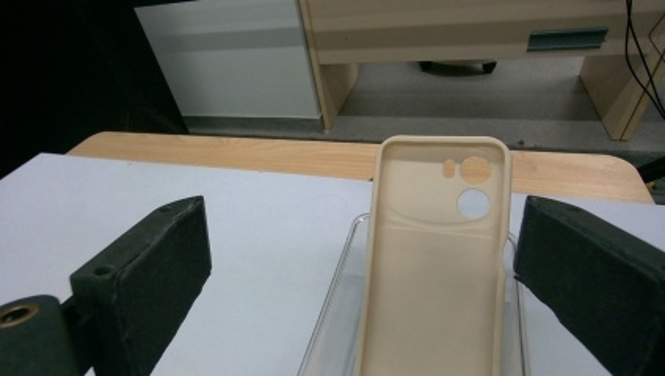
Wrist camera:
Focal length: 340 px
Can you tell me which is farther away, the spot at pixel column 447, row 176 or the spot at pixel column 342, row 146? The spot at pixel column 342, row 146 is deeper.
Can you tell me which is farther away, the spot at pixel column 107, row 18 or the spot at pixel column 651, row 295? The spot at pixel column 107, row 18 is deeper.
Can you tell me which is farther away, the spot at pixel column 639, row 85 or the spot at pixel column 385, row 220? The spot at pixel column 639, row 85 is deeper.
what is distance of the spot at pixel column 243, row 122 to the camera
I need it in cm. Looks like 172.1 cm.
Length of the straight line joining the spot at pixel column 107, row 18 and the spot at pixel column 651, row 295, in cm? 158.6 cm
